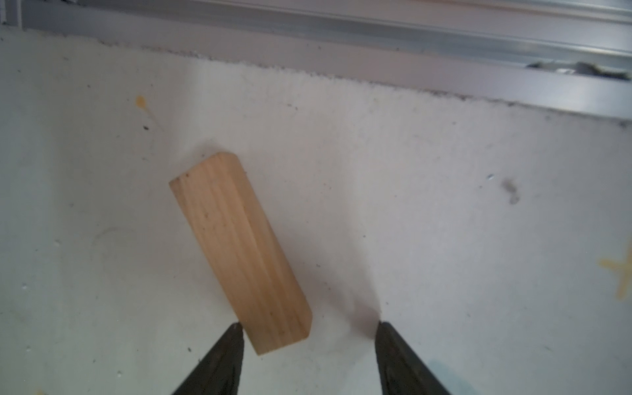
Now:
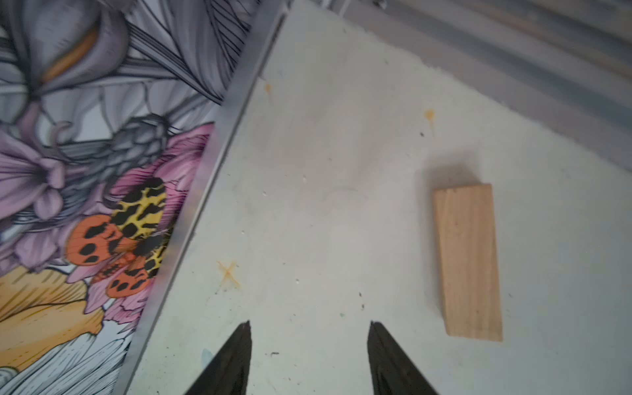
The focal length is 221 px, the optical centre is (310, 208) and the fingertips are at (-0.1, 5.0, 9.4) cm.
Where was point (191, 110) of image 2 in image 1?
out of view
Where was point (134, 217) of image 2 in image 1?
out of view
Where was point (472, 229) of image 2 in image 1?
[227, 215]
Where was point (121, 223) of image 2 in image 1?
out of view
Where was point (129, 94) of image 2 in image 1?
out of view
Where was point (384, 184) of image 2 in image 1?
[142, 205]
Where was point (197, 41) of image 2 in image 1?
out of view
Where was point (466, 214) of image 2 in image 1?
[210, 200]
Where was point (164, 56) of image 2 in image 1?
out of view
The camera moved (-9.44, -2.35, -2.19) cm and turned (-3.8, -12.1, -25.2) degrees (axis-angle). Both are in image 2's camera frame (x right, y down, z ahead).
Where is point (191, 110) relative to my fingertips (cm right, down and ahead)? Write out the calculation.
Match in image 1: out of view, so can't triangulate
Depth by eye ≈ 18.8 cm
Right of the camera ≈ -10.0 cm
Down from the camera ≈ -7.9 cm
Offset = (right, down, depth) - fingertips = (-10.0, -7.9, 18.8) - (-0.1, 5.0, 9.4) = (-9.9, -12.9, 9.4) cm
If I closed now, would that point be between the fingertips? no
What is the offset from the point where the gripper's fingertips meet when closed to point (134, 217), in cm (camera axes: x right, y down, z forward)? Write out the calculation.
Match in image 1: out of view, so can't triangulate
Depth by eye ≈ 20.5 cm
Right of the camera ≈ -16.2 cm
Down from the camera ≈ 0.7 cm
Offset = (right, down, depth) - fingertips = (-16.2, 0.7, 20.5) - (-0.1, 5.0, 9.4) = (-16.1, -4.3, 11.1) cm
If I closed now, would that point be between the fingertips? no
